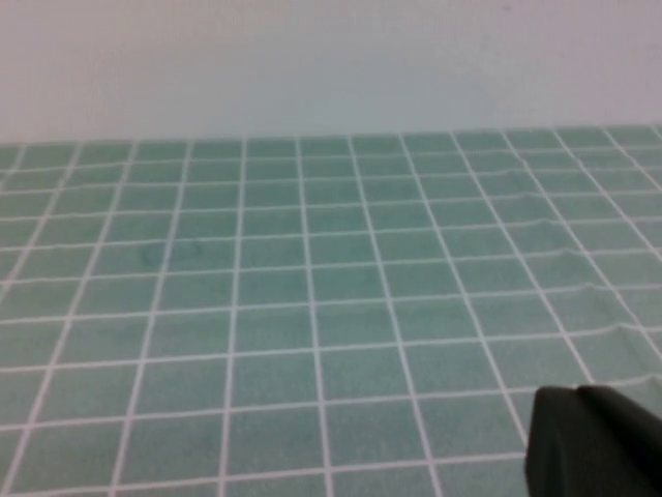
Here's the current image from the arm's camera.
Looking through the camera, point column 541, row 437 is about 4.2in away.
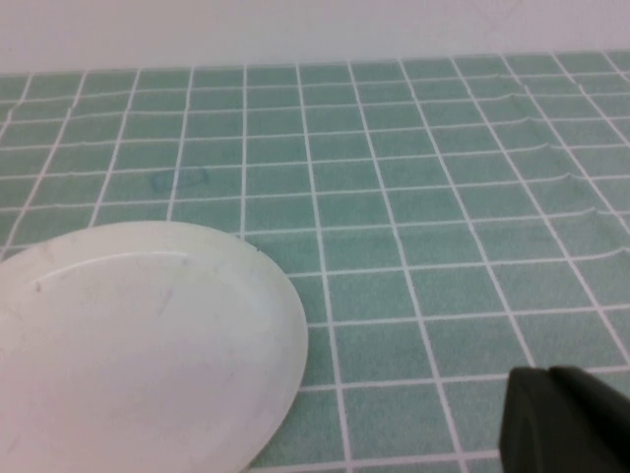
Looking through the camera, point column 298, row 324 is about 12.1in away.
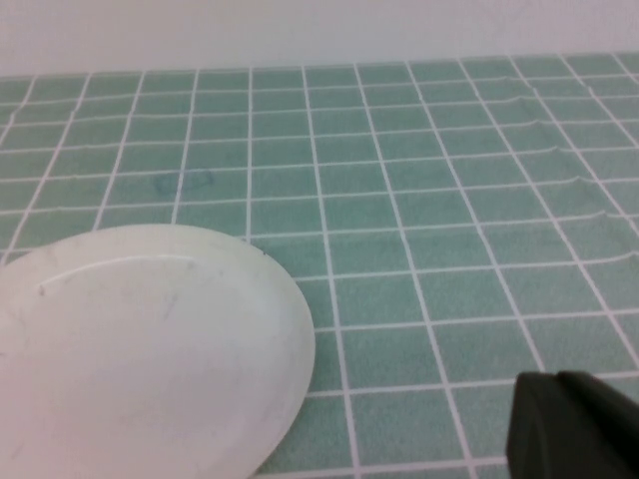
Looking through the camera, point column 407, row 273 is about 13.9in away.
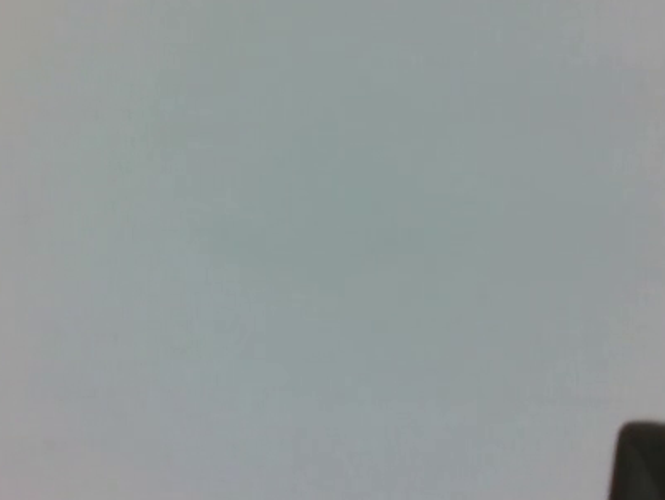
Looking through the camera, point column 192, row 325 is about 23.1in away.
